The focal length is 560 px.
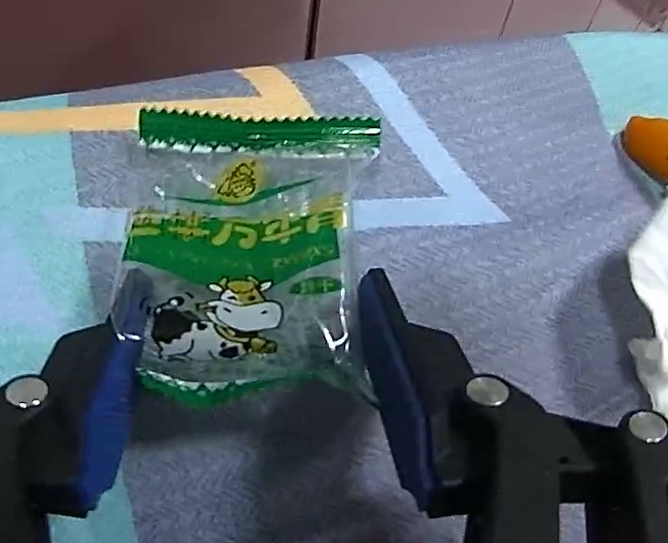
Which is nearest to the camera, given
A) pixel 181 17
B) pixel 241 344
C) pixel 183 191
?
pixel 241 344

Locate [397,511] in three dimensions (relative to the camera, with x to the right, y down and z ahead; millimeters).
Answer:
(15, 52, 114)

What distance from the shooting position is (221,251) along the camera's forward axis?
0.349 feet

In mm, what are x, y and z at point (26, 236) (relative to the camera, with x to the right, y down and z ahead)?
(-76, -6, 126)

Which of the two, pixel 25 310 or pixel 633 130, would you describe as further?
pixel 633 130

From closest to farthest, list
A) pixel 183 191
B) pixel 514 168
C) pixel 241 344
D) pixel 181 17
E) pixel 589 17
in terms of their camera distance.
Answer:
1. pixel 241 344
2. pixel 183 191
3. pixel 514 168
4. pixel 181 17
5. pixel 589 17

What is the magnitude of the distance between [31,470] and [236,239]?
0.059 metres

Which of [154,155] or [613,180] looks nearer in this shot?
[154,155]

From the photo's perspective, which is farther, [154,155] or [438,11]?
[438,11]

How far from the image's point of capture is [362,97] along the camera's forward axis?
0.520 feet

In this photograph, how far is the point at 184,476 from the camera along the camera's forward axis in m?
0.110

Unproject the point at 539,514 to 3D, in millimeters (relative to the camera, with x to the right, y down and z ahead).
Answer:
(27, 32, 64)

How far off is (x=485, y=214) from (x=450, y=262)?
19 millimetres

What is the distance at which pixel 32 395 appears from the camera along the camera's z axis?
0.253 feet

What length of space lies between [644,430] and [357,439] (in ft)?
0.202

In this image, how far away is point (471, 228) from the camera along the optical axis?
14.7 centimetres

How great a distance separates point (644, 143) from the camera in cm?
16.1

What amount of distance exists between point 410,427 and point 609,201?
0.372ft

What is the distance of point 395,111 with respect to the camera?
159 mm

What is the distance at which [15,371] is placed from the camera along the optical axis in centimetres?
11.2

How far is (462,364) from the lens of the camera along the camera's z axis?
9.3cm

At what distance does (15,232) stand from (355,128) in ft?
0.291

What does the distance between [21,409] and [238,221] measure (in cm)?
5.7
